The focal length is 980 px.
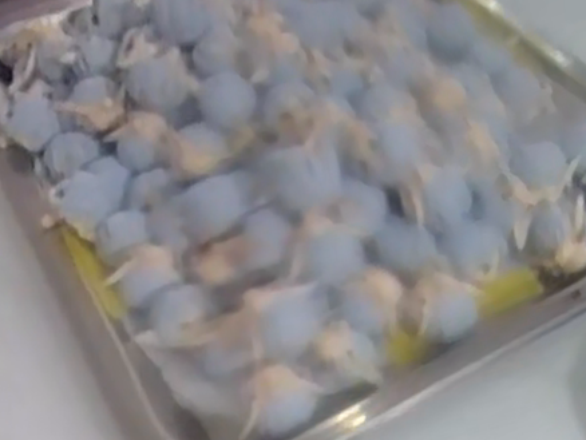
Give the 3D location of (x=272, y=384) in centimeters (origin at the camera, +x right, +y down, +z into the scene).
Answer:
(-0.7, 6.0, 35.7)

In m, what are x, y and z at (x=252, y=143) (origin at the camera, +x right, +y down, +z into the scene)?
(-0.017, -0.034, 0.445)

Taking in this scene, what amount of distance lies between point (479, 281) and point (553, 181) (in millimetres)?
63

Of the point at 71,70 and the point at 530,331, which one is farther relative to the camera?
the point at 71,70

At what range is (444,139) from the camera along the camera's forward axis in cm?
41.5

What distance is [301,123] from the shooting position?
1.384 feet

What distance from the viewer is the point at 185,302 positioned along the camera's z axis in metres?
0.40

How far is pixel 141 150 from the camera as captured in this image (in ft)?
1.49

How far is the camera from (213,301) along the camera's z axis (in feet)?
1.31

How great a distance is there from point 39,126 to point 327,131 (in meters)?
0.16

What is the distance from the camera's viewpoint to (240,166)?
43.3 centimetres

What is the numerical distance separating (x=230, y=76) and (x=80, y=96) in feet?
0.26

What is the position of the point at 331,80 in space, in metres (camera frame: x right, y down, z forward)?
(0.018, -0.063, 0.452)

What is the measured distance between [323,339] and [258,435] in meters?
0.04

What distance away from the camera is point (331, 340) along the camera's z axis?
0.37 m

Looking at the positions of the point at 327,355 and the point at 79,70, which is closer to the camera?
the point at 327,355

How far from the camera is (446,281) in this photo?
1.250ft

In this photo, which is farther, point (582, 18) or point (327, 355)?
point (582, 18)

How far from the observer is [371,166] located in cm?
38.3

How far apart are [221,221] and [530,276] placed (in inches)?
5.15

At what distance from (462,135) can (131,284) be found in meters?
0.15
